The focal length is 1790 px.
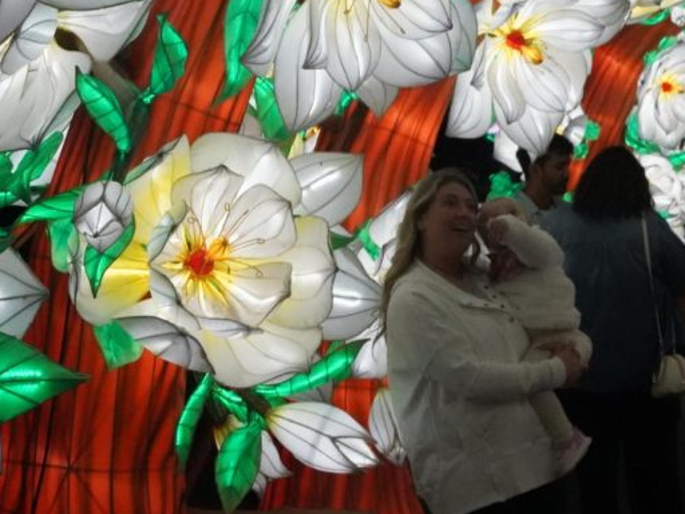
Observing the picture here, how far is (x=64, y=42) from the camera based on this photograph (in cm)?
192

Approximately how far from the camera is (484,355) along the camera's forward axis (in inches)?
166

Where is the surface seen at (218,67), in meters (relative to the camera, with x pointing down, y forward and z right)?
(-0.39, 3.70, -0.25)

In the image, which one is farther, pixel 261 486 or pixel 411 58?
pixel 261 486

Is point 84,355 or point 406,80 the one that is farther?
point 84,355

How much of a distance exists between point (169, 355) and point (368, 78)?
0.35 metres

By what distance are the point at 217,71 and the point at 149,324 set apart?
1.91 m

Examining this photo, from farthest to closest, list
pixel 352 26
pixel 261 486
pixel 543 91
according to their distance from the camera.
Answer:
pixel 261 486, pixel 543 91, pixel 352 26

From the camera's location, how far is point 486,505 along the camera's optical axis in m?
4.04

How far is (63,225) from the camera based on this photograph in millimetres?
2020

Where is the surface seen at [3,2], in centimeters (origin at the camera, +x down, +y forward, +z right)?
(-16, 110, -21)

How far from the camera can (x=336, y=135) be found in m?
4.76

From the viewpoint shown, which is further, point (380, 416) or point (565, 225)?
point (565, 225)

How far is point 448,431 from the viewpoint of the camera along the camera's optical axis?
4089mm

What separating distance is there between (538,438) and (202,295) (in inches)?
96.7

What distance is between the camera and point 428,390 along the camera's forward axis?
4167mm

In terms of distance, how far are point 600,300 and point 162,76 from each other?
14.7 ft

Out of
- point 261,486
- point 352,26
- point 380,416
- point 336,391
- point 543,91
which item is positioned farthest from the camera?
point 336,391

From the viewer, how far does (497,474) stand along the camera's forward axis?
4050 mm

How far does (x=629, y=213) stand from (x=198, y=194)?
4.99m

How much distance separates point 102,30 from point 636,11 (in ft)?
14.7

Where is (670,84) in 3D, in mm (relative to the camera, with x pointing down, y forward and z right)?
(-674, 6924, 1289)

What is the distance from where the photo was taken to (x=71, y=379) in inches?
55.6
